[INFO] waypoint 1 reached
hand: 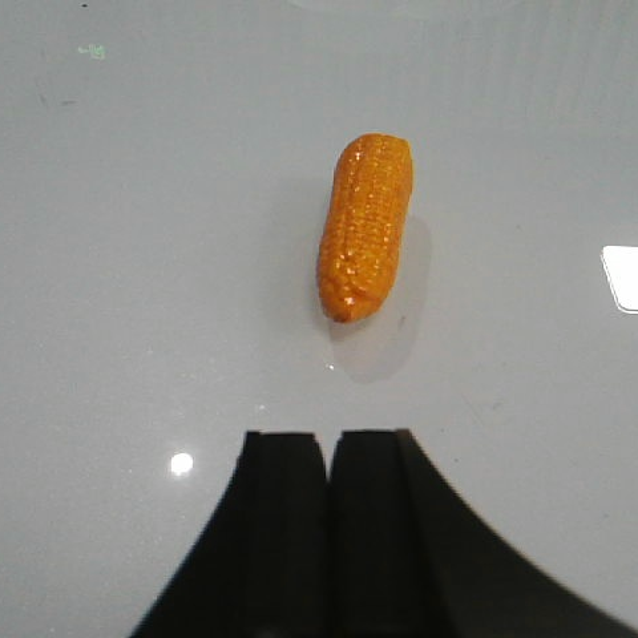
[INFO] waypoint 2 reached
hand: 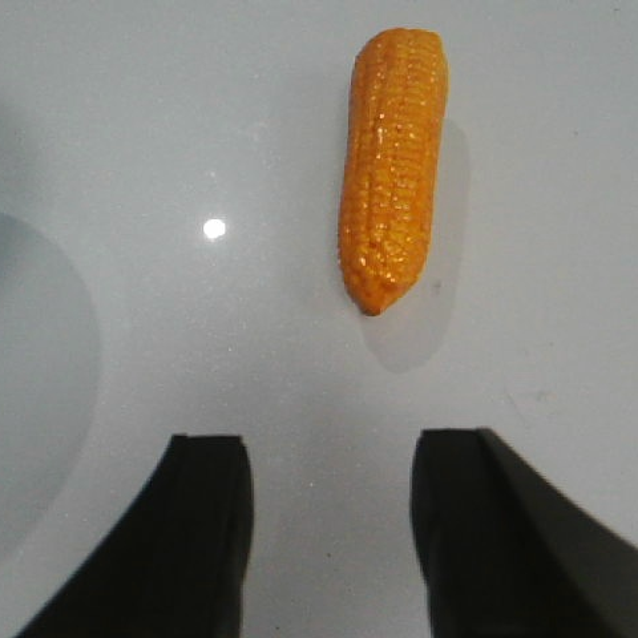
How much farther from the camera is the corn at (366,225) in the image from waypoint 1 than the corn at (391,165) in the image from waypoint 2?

0.045 metres

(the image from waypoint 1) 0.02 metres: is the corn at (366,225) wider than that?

yes

